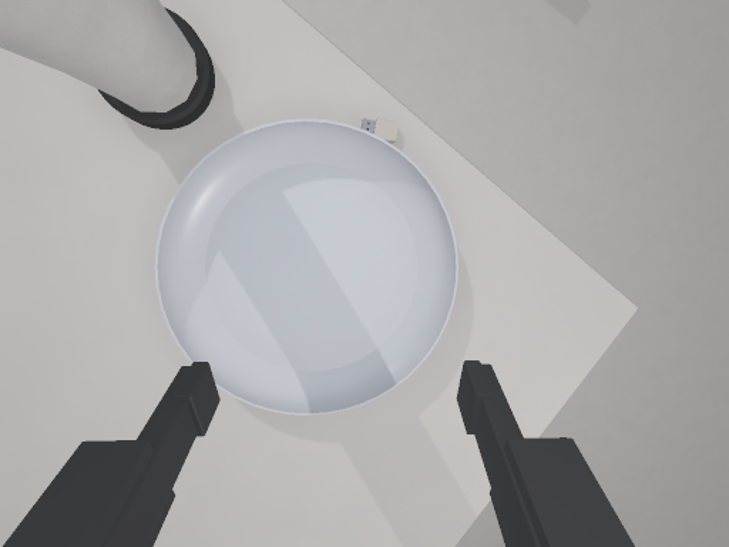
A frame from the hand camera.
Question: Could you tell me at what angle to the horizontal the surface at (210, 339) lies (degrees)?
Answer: 33

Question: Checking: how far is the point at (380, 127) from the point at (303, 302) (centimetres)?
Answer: 17.9

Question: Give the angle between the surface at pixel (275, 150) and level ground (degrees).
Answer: 33

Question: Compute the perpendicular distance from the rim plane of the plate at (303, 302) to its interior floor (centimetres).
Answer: 2.9

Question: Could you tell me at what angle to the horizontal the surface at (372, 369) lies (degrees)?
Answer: 32

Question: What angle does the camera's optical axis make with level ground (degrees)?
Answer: 78

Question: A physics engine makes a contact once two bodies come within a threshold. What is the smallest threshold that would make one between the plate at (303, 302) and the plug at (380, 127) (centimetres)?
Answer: 1.4

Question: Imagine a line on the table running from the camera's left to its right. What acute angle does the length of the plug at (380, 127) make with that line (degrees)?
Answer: 10

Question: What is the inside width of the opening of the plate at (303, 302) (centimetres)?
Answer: 25.9

